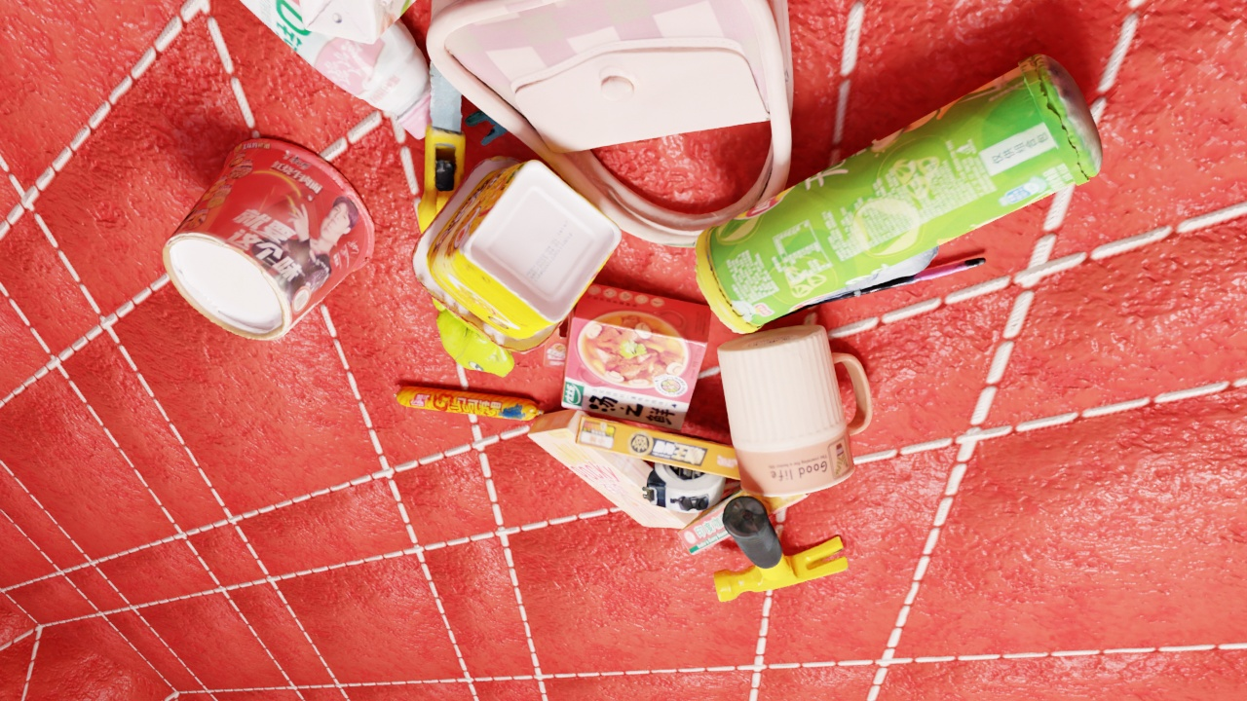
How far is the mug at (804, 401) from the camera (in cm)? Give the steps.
Edge pixels: (793, 326), (793, 495)
True size across the view ≈ 12.3 cm
Size in pixels = 495 - 326 = 169 px
Focal length ≈ 890 px
Distance from the camera = focal length × true size / size in pixels = 890 × 12.3 / 169 = 64.8 cm
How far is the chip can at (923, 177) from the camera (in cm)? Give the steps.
Edge pixels: (709, 303), (1086, 102)
True size across the view ≈ 24.3 cm
Size in pixels = √((1086 - 709)² + (303 - 102)²) = 427 px
Distance from the camera = focal length × true size / size in pixels = 890 × 24.3 / 427 = 50.6 cm
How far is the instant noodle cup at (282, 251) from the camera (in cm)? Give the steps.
Edge pixels: (329, 163), (213, 323)
True size across the view ≈ 15.7 cm
Size in pixels = √((329 - 213)² + (323 - 163)²) = 198 px
Distance from the camera = focal length × true size / size in pixels = 890 × 15.7 / 198 = 70.6 cm
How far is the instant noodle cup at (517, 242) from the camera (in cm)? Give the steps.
Edge pixels: (567, 184), (460, 317)
True size across the view ≈ 11.4 cm
Size in pixels = √((567 - 460)² + (317 - 184)²) = 171 px
Distance from the camera = focal length × true size / size in pixels = 890 × 11.4 / 171 = 59.3 cm
